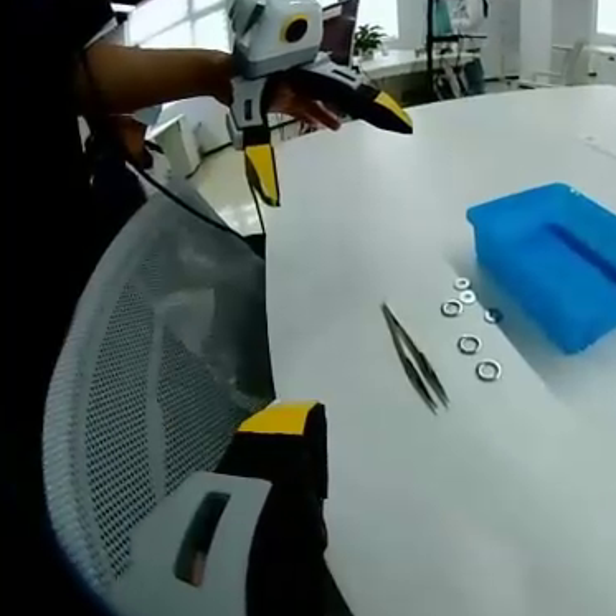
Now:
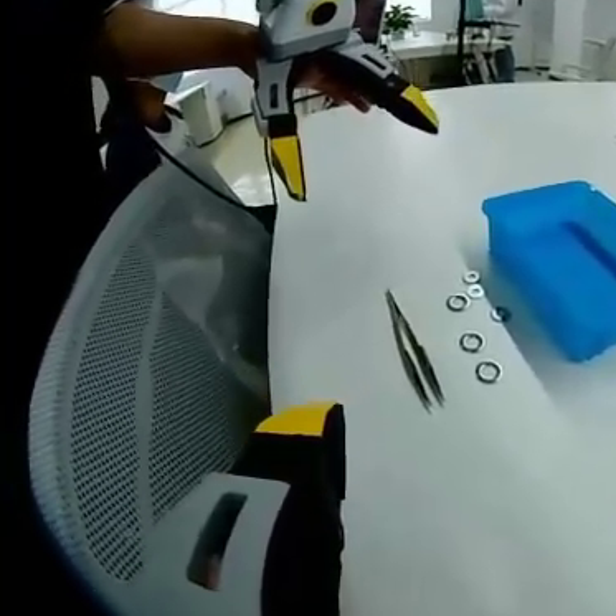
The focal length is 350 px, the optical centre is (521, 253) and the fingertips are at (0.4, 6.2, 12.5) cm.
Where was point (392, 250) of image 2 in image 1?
[381, 263]
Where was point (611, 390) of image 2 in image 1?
[607, 378]
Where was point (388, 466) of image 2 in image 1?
[395, 469]
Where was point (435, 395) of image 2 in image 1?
[439, 397]
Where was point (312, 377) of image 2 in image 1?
[316, 393]
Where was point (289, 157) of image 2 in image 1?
[263, 163]
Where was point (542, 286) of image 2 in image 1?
[531, 284]
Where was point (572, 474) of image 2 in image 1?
[578, 460]
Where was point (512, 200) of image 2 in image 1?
[496, 207]
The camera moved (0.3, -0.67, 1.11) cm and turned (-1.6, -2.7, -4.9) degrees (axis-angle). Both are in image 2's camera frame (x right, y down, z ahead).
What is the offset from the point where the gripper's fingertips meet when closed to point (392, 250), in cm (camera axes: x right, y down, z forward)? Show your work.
Match in image 1: (381, 263)
Lens distortion: small
With the camera's turn undone = (381, 263) rotated by (1.6, 2.7, 4.9) degrees = (400, 242)
Shift in x = 400 - 392 = 8 px, too small to triangulate
Estimated depth ≈ 33.8 cm
Right of the camera ≈ -13.1 cm
Down from the camera ≈ -0.4 cm
Offset = (right, down, depth) - fingertips = (-13.1, -0.4, 33.8) - (0.4, 6.2, 12.5) = (-13.5, -6.6, 21.3) cm
Between the fingers? no
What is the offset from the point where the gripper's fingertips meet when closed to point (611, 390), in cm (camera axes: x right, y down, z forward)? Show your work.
Match in image 1: (607, 378)
Lens distortion: too large to triangulate
Estimated depth ≈ 23.3 cm
Right of the camera ≈ 6.5 cm
Down from the camera ≈ 9.9 cm
Offset = (right, down, depth) - fingertips = (6.5, 9.9, 23.3) - (0.4, 6.2, 12.5) = (6.1, 3.7, 10.8) cm
Between the fingers? no
